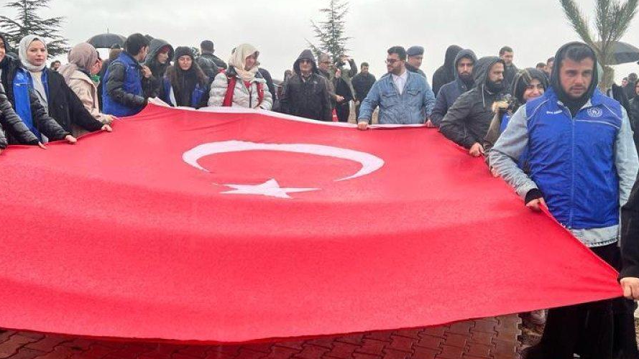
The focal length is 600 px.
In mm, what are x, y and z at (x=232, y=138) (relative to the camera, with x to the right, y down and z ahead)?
(-758, -357, 5221)

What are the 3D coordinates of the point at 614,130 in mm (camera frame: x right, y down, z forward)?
(1683, -281, 3354)

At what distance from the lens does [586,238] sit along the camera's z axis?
11.0 feet

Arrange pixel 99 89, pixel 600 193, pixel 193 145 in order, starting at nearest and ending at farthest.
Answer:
pixel 600 193 → pixel 193 145 → pixel 99 89

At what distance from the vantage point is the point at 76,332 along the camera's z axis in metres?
2.61

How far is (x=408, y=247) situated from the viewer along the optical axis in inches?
120

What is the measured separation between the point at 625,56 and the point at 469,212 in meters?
17.0

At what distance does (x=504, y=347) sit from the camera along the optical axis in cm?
450

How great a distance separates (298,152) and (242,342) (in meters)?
2.55

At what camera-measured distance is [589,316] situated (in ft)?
11.7

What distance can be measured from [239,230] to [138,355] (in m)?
1.71

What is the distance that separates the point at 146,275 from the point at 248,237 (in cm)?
54

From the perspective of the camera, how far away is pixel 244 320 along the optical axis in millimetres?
2654

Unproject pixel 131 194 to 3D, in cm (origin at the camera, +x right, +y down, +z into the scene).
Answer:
(-112, 9, 358)

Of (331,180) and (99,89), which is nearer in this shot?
(331,180)

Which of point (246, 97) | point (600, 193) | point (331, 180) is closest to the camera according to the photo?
point (600, 193)

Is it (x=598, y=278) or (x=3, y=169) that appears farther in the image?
(x=3, y=169)

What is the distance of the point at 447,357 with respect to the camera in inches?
171

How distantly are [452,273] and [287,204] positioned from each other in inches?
42.0

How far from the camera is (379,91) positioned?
670 centimetres

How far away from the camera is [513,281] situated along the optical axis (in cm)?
282

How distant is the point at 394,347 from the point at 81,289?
249 centimetres

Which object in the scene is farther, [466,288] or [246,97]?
[246,97]
